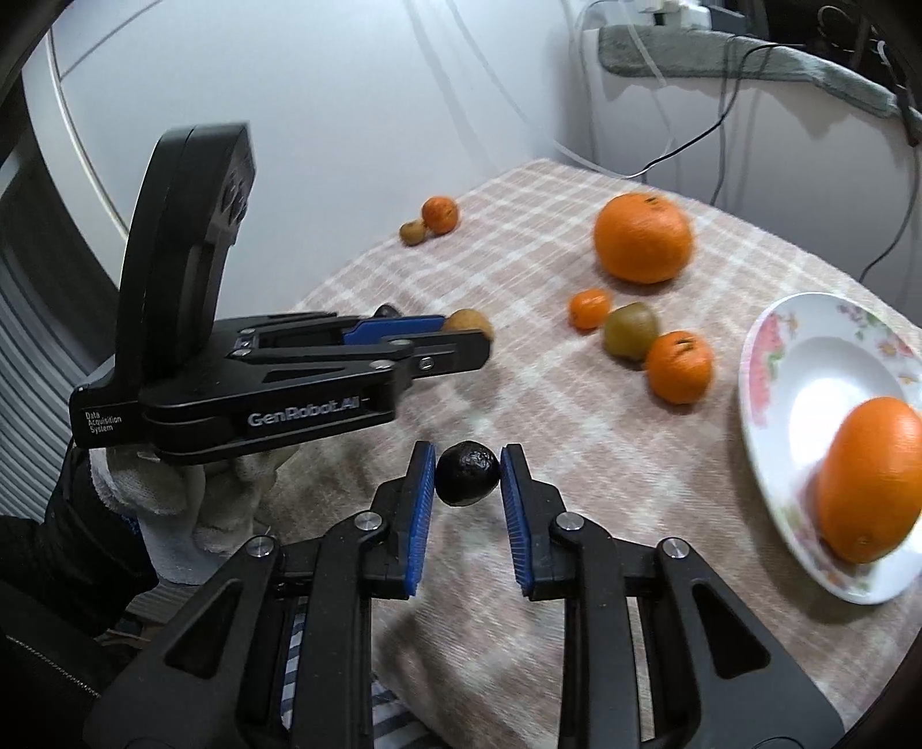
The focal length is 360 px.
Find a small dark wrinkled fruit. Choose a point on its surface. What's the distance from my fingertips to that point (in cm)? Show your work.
Where the fingertips would meet: pixel (466, 461), depth ≈ 12.9 cm
Small dark wrinkled fruit: pixel (467, 473), depth ≈ 11.8 cm
Forward = object depth − fingertip depth = 11.8 − 12.9 = -1.1 cm
Right of the fingertips ≈ 0.0 cm
Down from the fingertips ≈ 0.1 cm
Straight-line distance = √(forward² + right² + down²) = √((-1.1)² + 0.0² + 0.1²) = 1.1 cm
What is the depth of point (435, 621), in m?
0.13
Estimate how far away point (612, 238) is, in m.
0.21
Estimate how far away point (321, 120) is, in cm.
27.2
